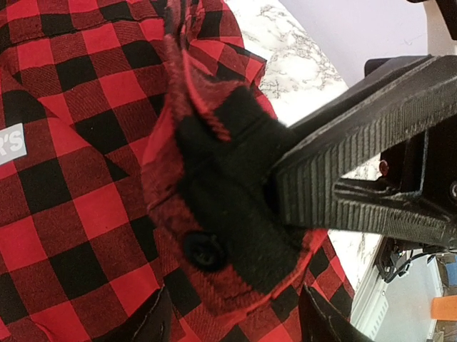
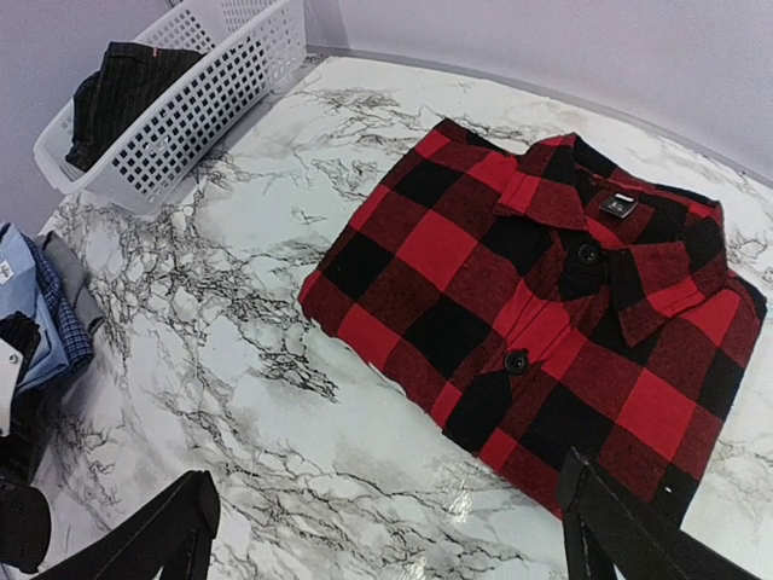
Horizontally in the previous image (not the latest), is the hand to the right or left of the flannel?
Right.

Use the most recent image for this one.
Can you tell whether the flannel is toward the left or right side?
Right.

